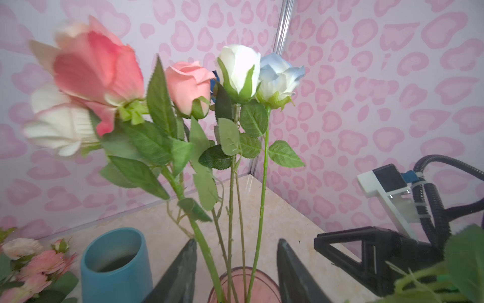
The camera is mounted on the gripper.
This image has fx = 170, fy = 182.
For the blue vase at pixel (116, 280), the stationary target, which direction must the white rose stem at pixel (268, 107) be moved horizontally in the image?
left
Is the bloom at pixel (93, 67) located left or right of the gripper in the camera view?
left
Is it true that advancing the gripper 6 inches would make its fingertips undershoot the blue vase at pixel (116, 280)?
no
